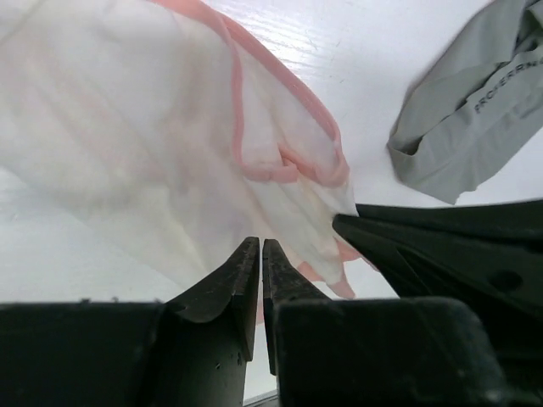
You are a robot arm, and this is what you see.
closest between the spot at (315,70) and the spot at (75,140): the spot at (75,140)
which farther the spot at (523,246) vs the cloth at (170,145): the cloth at (170,145)
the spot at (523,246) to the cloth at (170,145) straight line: 0.161 m
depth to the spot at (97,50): 0.147 m
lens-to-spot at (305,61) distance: 0.197 m
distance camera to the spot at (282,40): 0.185 m
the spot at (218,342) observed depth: 0.062 m
